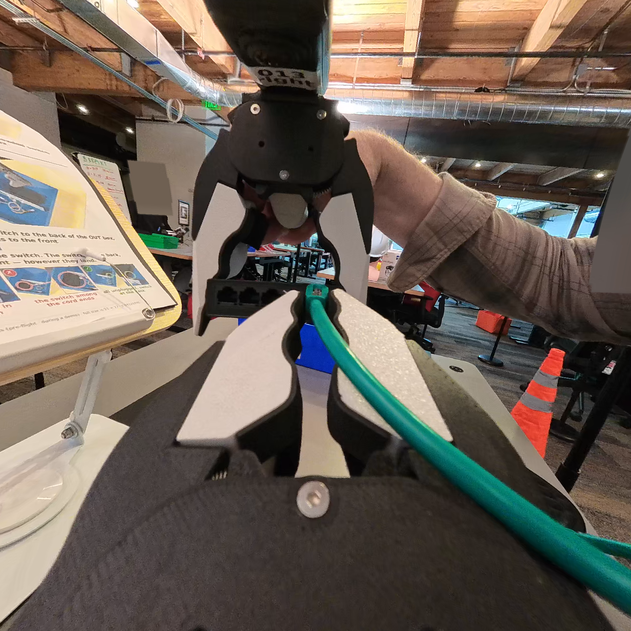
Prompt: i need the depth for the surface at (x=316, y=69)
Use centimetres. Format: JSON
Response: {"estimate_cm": 12.3}

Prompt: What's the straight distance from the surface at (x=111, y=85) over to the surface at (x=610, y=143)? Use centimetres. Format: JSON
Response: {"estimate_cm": 735.9}

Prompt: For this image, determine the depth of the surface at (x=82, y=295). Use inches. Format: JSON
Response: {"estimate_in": 9.6}

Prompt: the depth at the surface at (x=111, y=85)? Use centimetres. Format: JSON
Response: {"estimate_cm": 445.9}

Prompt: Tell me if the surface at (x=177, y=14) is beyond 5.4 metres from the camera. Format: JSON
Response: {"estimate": false}

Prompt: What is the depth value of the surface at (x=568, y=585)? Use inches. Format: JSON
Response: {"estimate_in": 1.7}

